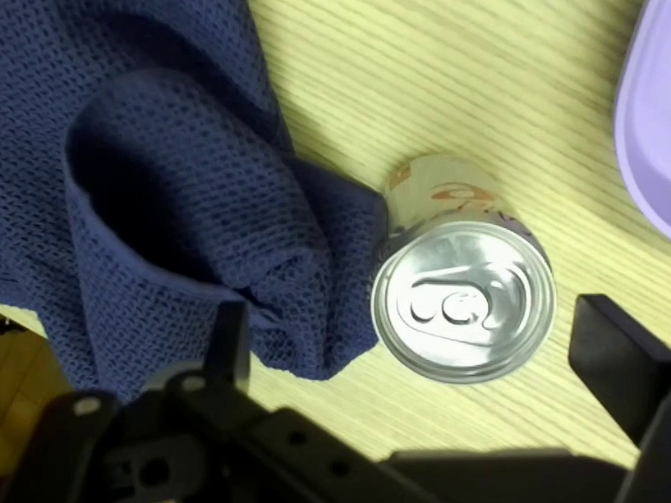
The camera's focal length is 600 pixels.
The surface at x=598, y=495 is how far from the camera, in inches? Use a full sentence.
The z-distance from the camera to the surface at x=598, y=495 is 3.6 inches.
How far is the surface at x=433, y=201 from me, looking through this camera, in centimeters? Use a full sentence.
Along the camera's viewing axis, the surface at x=433, y=201 is 19.3 centimeters out.
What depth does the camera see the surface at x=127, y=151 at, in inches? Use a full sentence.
The estimated depth of the surface at x=127, y=151 from the camera is 9.4 inches.
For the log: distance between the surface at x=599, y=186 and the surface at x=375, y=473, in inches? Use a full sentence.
The straight-line distance between the surface at x=599, y=186 and the surface at x=375, y=473 is 8.5 inches.
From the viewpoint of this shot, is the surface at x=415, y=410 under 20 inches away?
Yes
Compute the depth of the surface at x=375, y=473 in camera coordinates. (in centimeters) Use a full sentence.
The surface at x=375, y=473 lies at roughly 8.5 centimeters from the camera.
